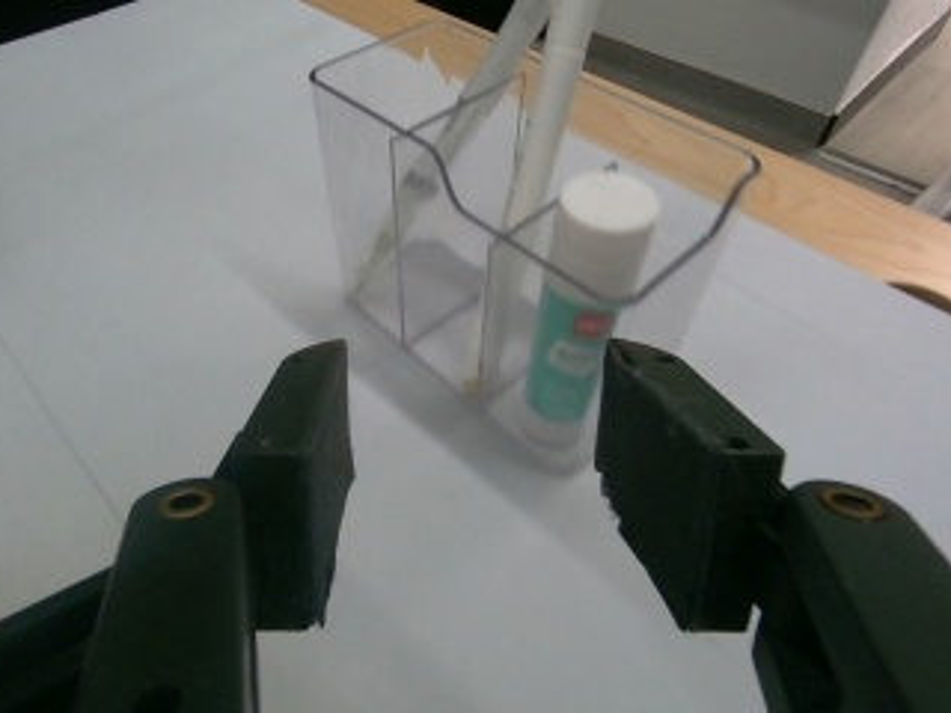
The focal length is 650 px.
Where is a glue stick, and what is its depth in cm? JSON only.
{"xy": [610, 203], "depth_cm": 18.8}
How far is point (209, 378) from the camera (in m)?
0.256
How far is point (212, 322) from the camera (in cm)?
27.7
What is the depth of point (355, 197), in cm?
22.7
